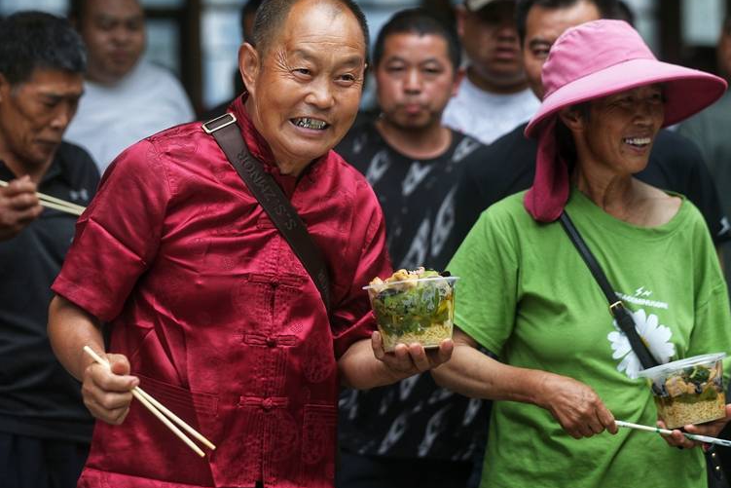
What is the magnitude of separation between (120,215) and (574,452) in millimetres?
1153

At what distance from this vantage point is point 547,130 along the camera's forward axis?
10.4ft

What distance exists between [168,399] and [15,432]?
4.15 ft

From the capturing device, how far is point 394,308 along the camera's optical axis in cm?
258

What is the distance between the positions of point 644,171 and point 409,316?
124 centimetres

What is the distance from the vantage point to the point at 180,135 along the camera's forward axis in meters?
2.76

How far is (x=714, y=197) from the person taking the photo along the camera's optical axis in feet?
11.8

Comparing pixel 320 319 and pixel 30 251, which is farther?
pixel 30 251

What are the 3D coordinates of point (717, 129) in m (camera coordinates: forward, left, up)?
(4.38, -1.19, 0.39)

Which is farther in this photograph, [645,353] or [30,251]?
[30,251]

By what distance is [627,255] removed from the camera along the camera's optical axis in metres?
3.02

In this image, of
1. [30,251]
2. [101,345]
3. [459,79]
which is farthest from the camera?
[459,79]

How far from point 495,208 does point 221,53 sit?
4.96m

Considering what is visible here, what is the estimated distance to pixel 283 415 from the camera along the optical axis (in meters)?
2.75

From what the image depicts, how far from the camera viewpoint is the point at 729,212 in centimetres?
435

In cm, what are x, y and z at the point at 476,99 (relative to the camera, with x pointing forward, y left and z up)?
(473, -40, 52)

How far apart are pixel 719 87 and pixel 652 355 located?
2.44 ft

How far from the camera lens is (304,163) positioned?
2.81 meters

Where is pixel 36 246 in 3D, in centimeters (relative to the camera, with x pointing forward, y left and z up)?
(387, 98, -1)

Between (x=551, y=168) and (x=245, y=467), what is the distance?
1036mm

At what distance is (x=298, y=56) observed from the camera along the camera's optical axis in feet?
8.92

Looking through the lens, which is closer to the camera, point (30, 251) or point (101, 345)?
point (101, 345)

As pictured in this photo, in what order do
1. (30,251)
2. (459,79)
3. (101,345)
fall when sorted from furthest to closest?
1. (459,79)
2. (30,251)
3. (101,345)
